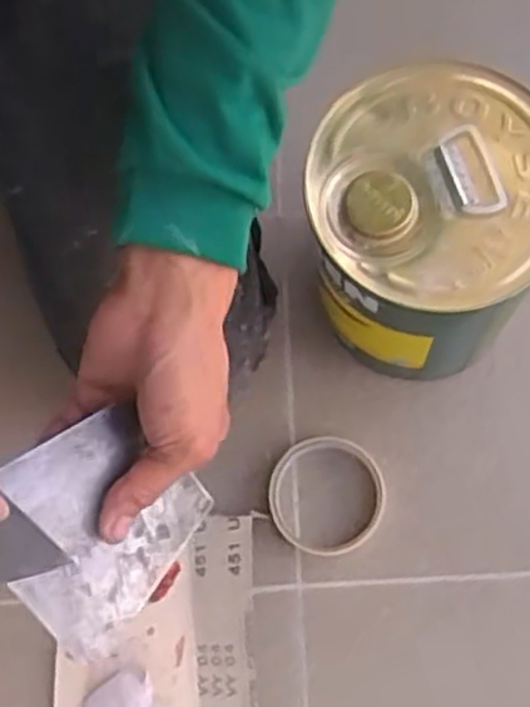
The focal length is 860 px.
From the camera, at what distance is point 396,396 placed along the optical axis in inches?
26.52

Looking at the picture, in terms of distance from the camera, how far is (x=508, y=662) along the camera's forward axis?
67.2 cm

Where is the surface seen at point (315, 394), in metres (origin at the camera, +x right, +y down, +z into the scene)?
(0.040, 0.032, 0.685)

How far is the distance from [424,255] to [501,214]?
5.3 cm

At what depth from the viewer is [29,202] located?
0.557 m

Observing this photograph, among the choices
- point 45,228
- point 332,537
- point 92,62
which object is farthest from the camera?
point 332,537

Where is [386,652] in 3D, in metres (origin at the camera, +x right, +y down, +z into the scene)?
(0.099, 0.242, 0.708)

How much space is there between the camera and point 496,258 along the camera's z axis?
1.605 ft

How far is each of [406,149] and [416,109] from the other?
27mm

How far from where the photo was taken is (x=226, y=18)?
1.285 feet

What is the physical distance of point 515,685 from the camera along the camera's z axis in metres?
0.666

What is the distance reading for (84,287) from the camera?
1.829ft

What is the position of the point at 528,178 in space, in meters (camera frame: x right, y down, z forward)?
(0.157, -0.105, 0.504)

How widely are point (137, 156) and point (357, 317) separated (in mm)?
214

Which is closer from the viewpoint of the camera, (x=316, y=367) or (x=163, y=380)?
(x=163, y=380)

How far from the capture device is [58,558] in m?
0.381

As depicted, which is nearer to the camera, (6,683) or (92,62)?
(92,62)

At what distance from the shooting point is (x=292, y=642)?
635 millimetres

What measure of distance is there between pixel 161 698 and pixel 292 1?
1.593 feet

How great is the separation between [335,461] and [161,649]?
7.35 inches

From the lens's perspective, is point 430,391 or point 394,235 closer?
point 394,235

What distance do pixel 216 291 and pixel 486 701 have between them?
445 mm

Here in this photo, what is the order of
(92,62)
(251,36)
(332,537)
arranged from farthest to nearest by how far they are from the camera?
(332,537) > (92,62) > (251,36)
